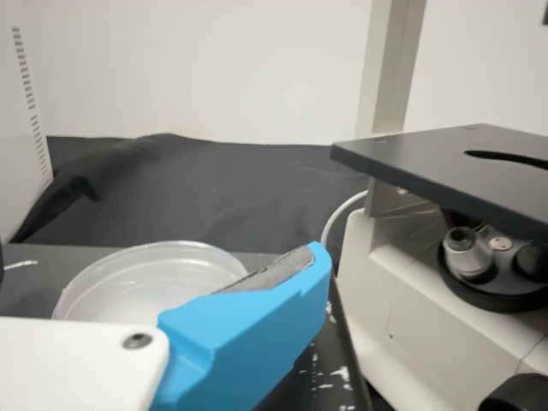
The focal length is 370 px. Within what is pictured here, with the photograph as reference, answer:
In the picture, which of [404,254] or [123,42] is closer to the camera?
[404,254]

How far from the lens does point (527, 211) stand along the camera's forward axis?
0.165 metres

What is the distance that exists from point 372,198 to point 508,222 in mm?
125

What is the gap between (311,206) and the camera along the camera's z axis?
2.011 ft

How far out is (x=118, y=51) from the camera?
87.4 centimetres

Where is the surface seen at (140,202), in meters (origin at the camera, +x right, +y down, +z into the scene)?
(-0.214, -0.003, 0.599)

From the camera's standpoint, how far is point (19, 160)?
49.7 centimetres

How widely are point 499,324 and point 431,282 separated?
49mm

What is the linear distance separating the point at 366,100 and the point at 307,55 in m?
0.565

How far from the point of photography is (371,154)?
24.2 cm

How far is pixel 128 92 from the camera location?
907 millimetres

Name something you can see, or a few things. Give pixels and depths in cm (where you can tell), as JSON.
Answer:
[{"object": "dish", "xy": [140, 277]}, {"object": "stage", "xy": [445, 167], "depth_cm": 22.1}]

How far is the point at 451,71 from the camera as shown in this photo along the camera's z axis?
786 mm

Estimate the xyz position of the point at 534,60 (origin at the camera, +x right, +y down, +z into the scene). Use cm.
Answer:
(52.2, -29.0, 75.7)

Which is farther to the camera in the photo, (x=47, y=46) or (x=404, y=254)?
(x=47, y=46)

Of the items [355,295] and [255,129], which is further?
[255,129]

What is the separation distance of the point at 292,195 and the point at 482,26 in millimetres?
518

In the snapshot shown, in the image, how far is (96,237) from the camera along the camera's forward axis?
1.657 feet
